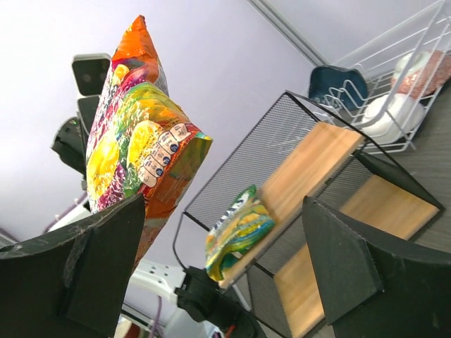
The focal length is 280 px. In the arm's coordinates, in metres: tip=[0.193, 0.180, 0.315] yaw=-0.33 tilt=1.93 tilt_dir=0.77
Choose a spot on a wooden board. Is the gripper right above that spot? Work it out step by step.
Wooden board: at (381, 204)
Where the gripper would land: (221, 201)
Offset right in the picture ≈ 0.070 m
Offset up in the picture ≈ 0.273 m
Picture right, in the arm's axes = (cos(yaw), sin(yaw)) = (cos(-0.33), sin(-0.33)) = (0.946, -0.324)
Picture up, in the arm's axes = (-sin(yaw), cos(yaw)) = (0.324, 0.946)
Move = offset right × picture right + offset up × picture up = 0.070 × (0.946, -0.324) + 0.273 × (0.324, 0.946) = (0.155, 0.236) m
Goal = tip + move = (0.193, 0.180) + (0.155, 0.236) = (0.348, 0.416) m
Length of the move = √(0.155² + 0.236²) = 0.282 m
Lined up (within 0.02 m)? 0.282 ≥ 0.02, so no
